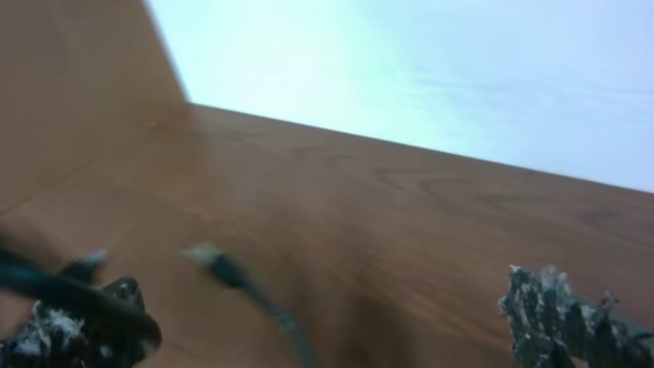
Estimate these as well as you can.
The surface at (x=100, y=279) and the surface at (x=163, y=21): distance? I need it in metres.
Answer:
roughly 0.714 m
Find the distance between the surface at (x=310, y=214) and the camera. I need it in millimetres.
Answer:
roughly 629 mm
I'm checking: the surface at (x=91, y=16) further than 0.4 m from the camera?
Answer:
yes
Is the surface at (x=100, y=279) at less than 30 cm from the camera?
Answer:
no
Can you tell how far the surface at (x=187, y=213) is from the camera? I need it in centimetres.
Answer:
roughly 69.1 cm
